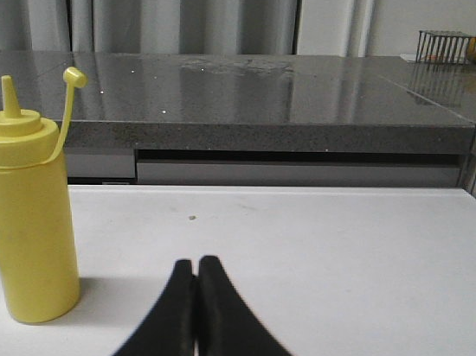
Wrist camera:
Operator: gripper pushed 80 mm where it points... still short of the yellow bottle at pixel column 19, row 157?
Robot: Yes.
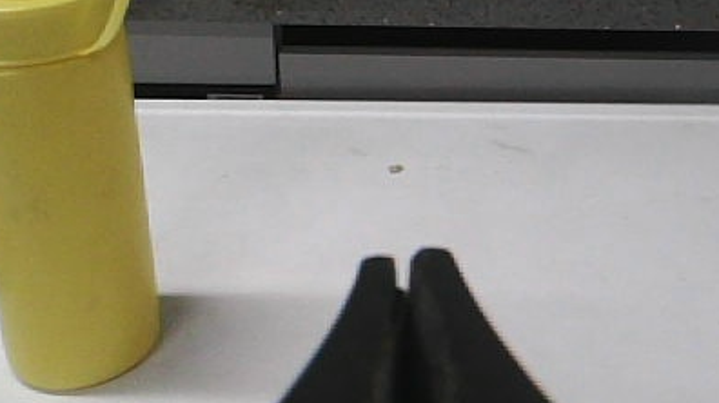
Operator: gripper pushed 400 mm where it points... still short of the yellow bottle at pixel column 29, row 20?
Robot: No.
